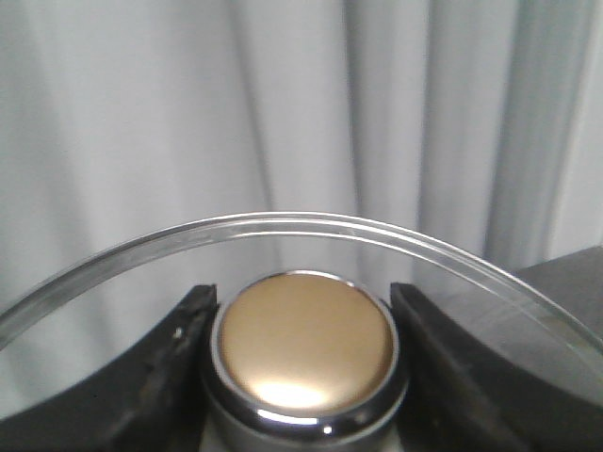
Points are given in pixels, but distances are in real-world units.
Straight-line distance, pixel (1, 87) to pixel (482, 163): 53 cm.
Measured from the camera, the closer of pixel (1, 87) and pixel (482, 163) is pixel (1, 87).
In this image, the depth of pixel (205, 391) is roughly 9 cm.
Between pixel (118, 360) and pixel (77, 61), the greater distance from the camera belongs to pixel (77, 61).
Seen from the camera, pixel (365, 337) lies at a depth of 10 cm.
In this image, the depth of pixel (335, 311) is roughly 10 cm.
From pixel (335, 311) to pixel (77, 61) it is 37 cm.
